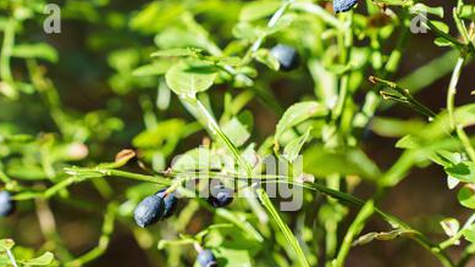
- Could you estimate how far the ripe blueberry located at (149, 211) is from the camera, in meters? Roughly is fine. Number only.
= 0.25
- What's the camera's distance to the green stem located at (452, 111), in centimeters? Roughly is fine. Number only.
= 26
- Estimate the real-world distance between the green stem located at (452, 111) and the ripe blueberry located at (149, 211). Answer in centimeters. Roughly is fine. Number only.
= 8
